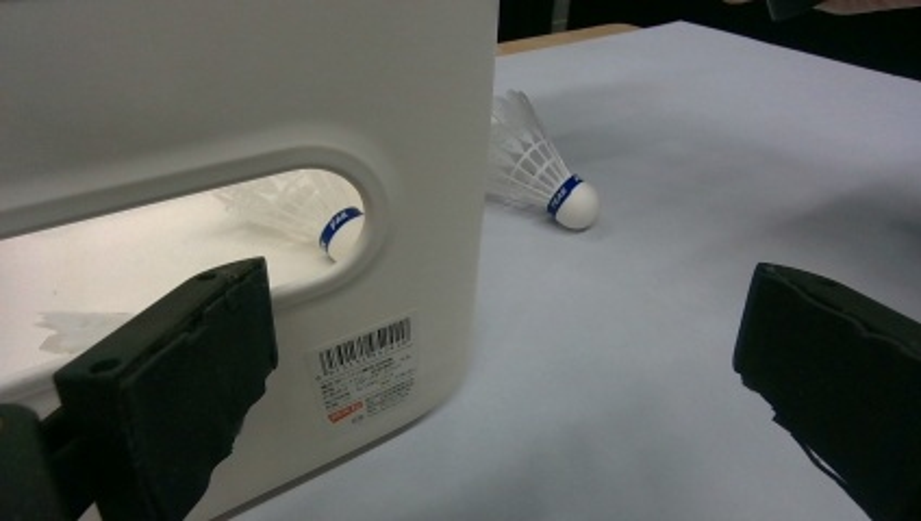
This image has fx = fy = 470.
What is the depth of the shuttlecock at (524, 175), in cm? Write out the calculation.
Actual size: about 4.5 cm
Edges: (493, 199), (556, 152)
Size in the image = sqrt((556 - 493)^2 + (199 - 152)^2) = 79 px
Distance = focal length * actual size / size in the image = 470 * 4.5 / 79 = 26.8 cm
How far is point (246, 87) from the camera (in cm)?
7.9
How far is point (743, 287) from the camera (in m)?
0.230
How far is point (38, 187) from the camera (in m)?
0.070
